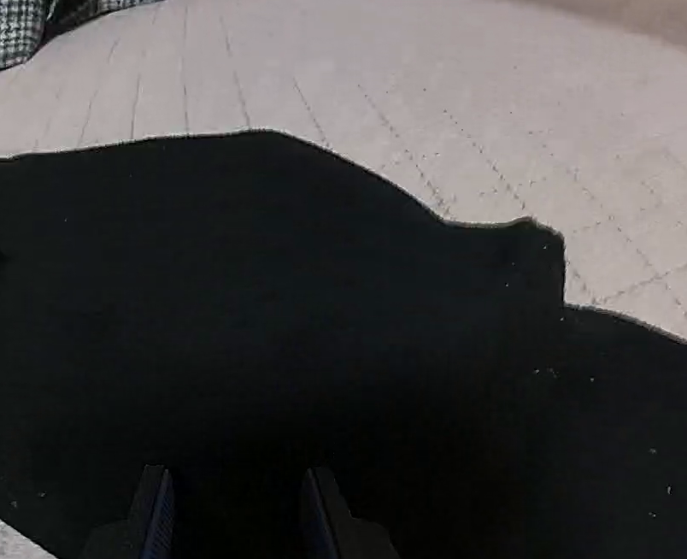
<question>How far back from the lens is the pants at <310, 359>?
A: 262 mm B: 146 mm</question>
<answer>B</answer>
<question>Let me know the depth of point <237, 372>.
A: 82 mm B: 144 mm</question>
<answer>B</answer>
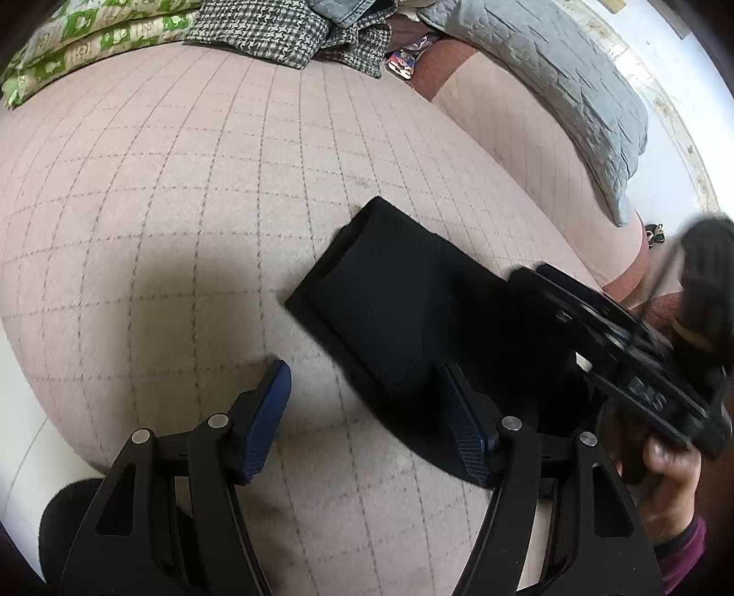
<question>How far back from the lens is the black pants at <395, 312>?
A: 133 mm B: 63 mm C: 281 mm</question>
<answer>A</answer>
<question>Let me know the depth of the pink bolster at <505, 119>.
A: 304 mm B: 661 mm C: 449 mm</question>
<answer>C</answer>
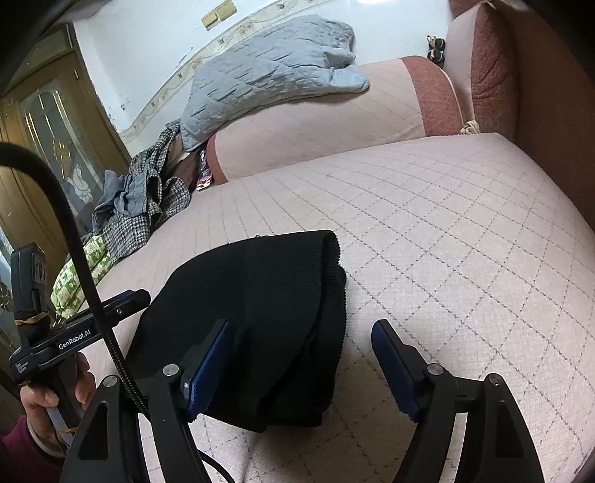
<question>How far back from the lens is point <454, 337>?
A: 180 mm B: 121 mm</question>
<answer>B</answer>
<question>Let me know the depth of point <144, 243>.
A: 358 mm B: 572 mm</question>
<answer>B</answer>
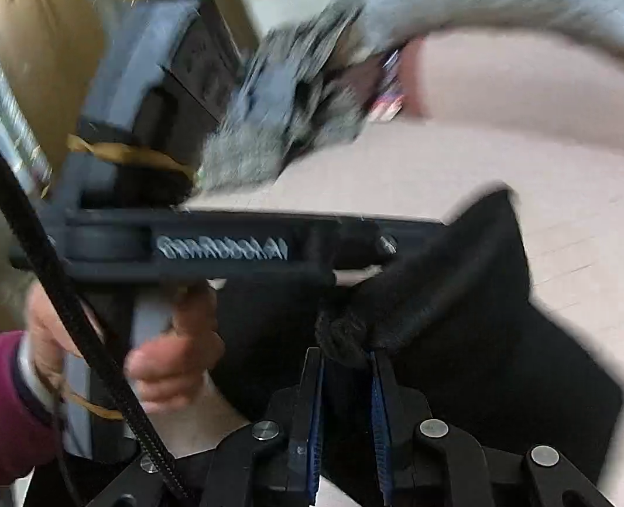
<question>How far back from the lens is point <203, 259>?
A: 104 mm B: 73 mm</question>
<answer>A</answer>
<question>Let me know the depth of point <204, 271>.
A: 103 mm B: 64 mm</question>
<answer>A</answer>
